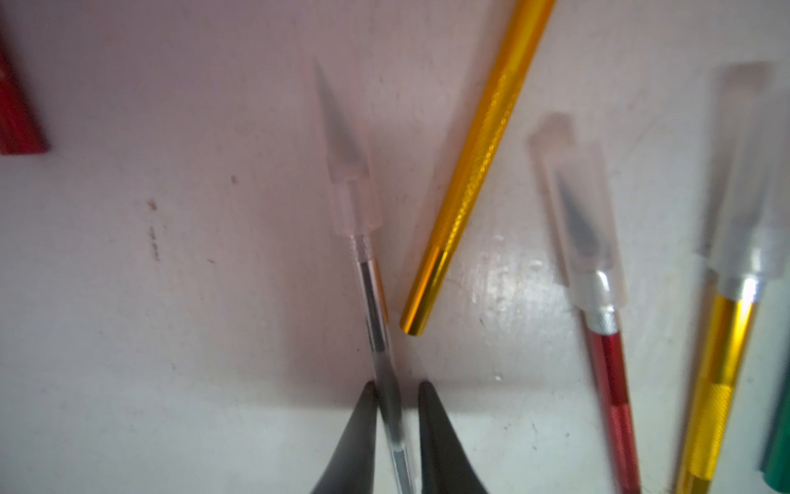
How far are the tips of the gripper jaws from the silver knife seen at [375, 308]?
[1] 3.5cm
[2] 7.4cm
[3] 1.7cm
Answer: 1
